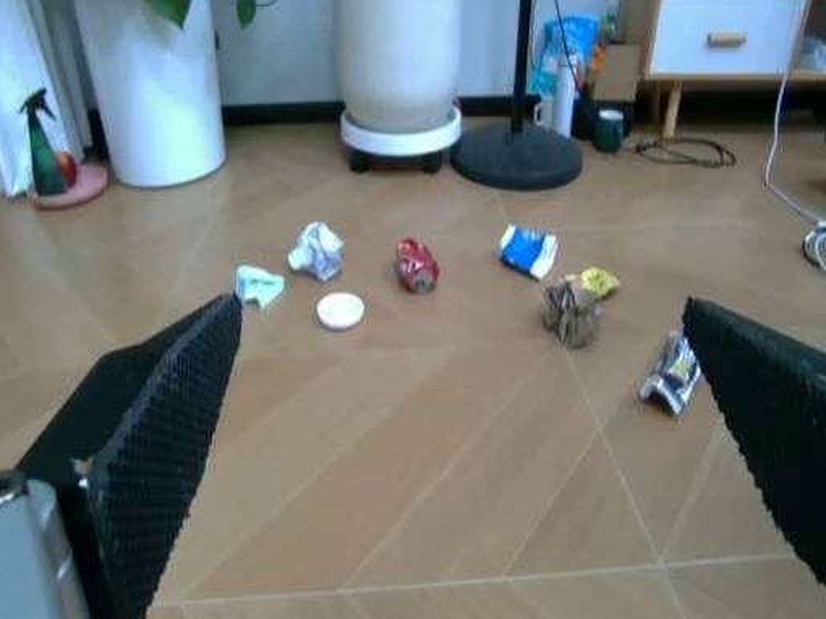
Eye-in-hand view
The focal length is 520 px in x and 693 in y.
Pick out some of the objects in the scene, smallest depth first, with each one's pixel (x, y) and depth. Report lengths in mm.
1. blue and white packet: [676, 373]; 852 mm
2. white round lid: [337, 310]; 1044 mm
3. crushed red can: [417, 268]; 1100 mm
4. light blue crumpled tissue: [258, 286]; 1102 mm
5. yellow wrapper: [600, 281]; 1112 mm
6. crumpled white paper: [318, 251]; 1135 mm
7. blue and white packet: [528, 251]; 1163 mm
8. green spray bottle: [47, 177]; 1438 mm

